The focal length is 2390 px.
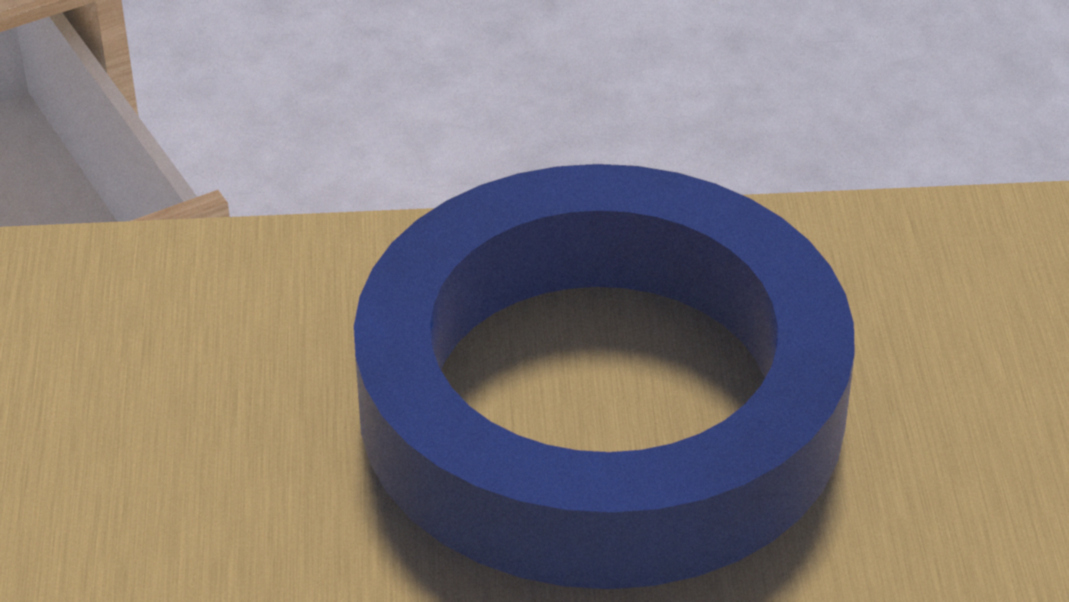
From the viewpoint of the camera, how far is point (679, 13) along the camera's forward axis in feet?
6.921

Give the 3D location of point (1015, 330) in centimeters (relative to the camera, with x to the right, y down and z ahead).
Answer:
(11.2, 0.7, 55.6)

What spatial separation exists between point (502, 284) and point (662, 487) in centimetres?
8.7

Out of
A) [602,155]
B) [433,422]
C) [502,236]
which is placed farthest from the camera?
[602,155]

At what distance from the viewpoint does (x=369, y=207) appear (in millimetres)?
1920

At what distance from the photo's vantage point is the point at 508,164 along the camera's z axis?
195.9 centimetres

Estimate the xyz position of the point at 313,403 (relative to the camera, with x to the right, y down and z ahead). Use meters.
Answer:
(-0.050, 0.023, 0.539)

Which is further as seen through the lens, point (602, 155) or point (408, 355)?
point (602, 155)

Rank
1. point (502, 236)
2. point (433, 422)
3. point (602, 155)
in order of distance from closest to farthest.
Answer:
point (433, 422) → point (502, 236) → point (602, 155)

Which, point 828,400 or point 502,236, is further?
point 502,236

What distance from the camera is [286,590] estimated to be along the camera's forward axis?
500mm

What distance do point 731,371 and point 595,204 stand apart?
0.163 ft

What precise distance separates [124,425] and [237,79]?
153.1cm

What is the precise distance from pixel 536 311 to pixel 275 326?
61 mm

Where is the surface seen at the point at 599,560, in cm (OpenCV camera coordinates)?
(1.3, 5.3, 49.4)

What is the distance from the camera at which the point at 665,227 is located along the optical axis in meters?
0.550

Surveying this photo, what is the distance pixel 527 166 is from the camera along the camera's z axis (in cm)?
195.7

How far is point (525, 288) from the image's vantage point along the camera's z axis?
1.843ft

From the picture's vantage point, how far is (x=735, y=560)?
19.86 inches

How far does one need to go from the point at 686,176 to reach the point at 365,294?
0.274ft

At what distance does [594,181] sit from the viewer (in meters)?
0.558

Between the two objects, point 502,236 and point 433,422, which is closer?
point 433,422

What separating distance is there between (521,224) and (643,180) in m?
0.032
